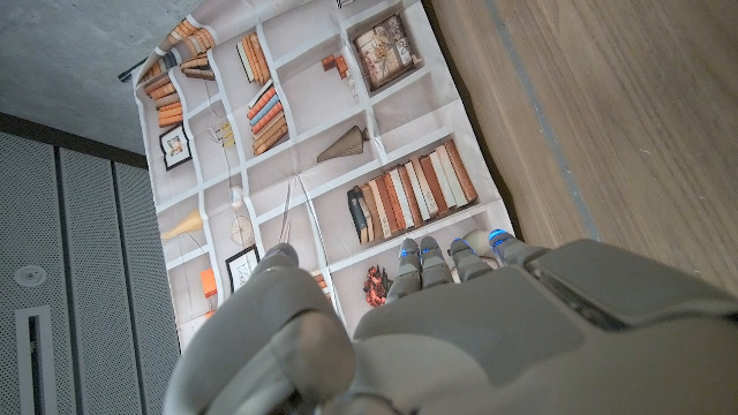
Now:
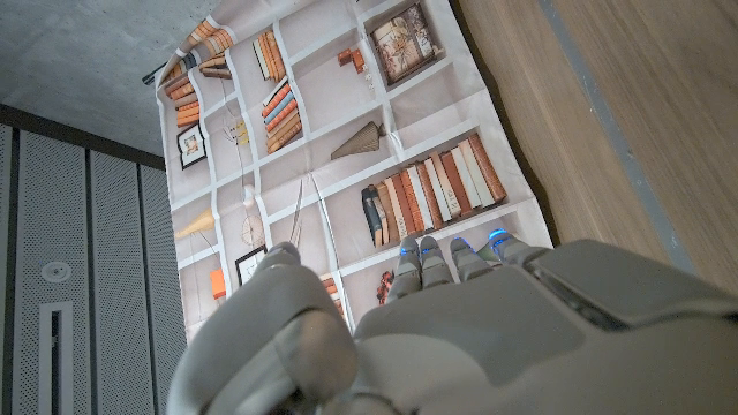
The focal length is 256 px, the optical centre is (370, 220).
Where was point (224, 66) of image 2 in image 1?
[207, 67]
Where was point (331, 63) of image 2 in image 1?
[315, 68]
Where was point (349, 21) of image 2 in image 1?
[333, 27]
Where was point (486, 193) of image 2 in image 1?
[460, 194]
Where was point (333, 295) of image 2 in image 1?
[323, 291]
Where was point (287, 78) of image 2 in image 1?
[272, 82]
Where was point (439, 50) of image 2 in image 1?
[418, 59]
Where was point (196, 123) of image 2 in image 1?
[179, 124]
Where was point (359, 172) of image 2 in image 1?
[344, 174]
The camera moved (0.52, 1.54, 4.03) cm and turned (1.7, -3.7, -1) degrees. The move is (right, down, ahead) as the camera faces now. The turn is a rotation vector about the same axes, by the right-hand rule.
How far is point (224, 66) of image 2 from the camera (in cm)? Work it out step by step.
Match in image 1: (207, 67)
Lens distortion: small, but non-square pixels can throw off triangulation
Estimated depth ≈ 73.1 cm
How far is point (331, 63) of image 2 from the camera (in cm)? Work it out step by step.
Match in image 1: (315, 68)
Lens distortion: small, but non-square pixels can throw off triangulation
Estimated depth ≈ 62.1 cm
